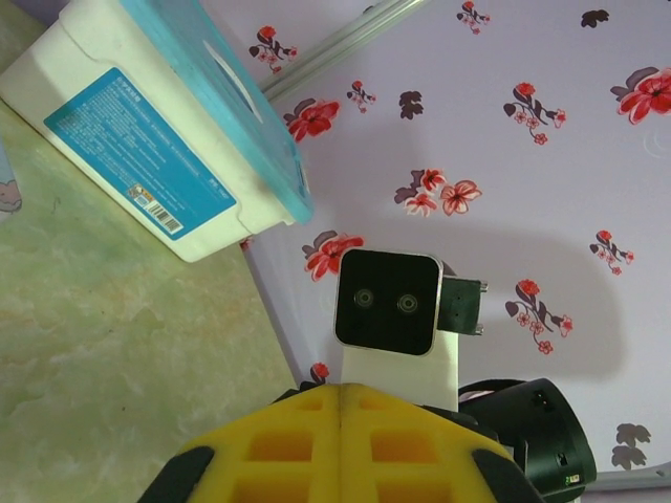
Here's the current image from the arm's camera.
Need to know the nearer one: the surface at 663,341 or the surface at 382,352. the surface at 382,352
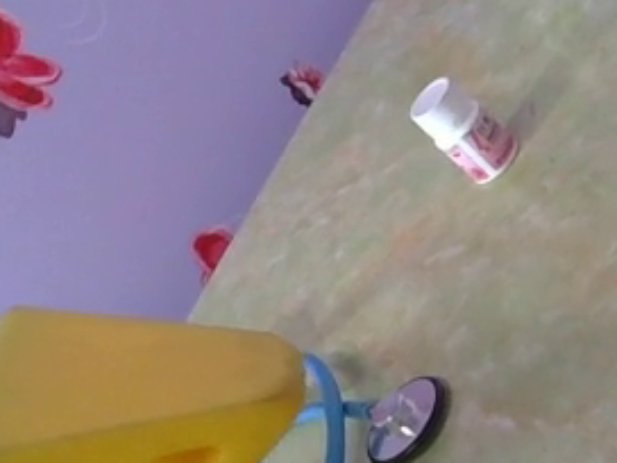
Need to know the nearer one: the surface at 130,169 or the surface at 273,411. the surface at 273,411
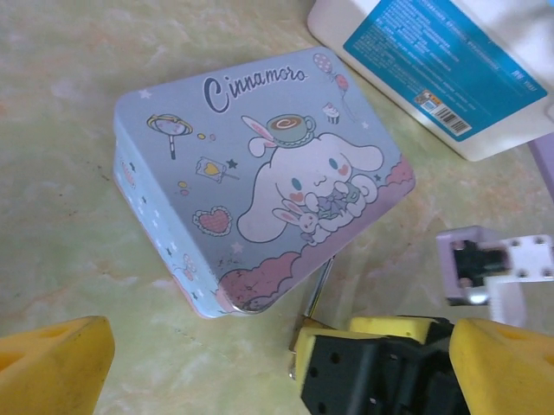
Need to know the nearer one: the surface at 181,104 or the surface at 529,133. the surface at 181,104
